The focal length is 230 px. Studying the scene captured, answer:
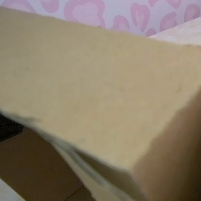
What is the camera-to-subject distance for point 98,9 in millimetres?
602

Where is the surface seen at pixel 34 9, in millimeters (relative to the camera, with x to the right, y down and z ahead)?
(-116, -163, 572)

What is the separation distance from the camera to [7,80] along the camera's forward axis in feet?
0.307

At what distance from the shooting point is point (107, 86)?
0.070 metres

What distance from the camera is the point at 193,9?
2.172 ft

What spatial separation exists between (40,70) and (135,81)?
37 mm

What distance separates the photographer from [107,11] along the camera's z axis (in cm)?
60.7

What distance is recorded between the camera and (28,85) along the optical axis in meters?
0.087

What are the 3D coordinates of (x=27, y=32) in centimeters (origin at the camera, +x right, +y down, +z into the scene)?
(-2.7, -2.5, 11.6)

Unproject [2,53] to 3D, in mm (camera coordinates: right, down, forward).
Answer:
(-33, -15, 109)

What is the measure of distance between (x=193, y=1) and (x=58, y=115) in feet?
2.291

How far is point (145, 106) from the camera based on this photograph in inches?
2.31

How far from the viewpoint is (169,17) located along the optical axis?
2.141 ft

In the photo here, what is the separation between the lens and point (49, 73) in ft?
0.286

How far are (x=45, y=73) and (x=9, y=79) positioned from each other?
0.013 meters
